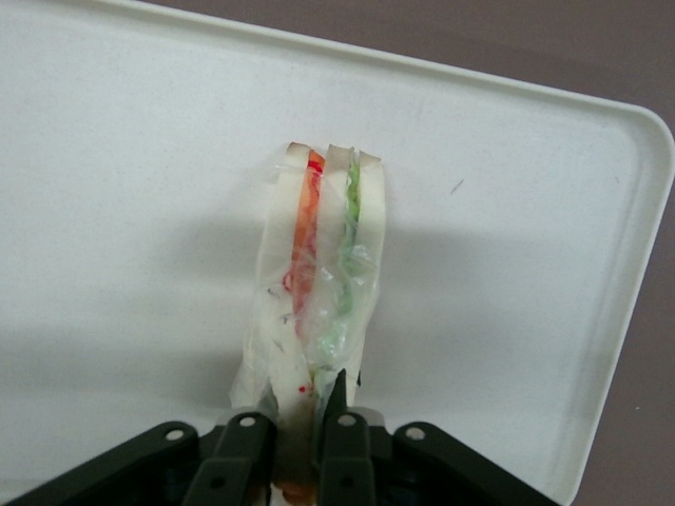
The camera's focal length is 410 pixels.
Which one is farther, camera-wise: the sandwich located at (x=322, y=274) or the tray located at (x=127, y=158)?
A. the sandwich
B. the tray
B.
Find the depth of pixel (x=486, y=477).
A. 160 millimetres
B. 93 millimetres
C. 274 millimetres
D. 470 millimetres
B.
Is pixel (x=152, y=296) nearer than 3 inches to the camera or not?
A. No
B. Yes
A.
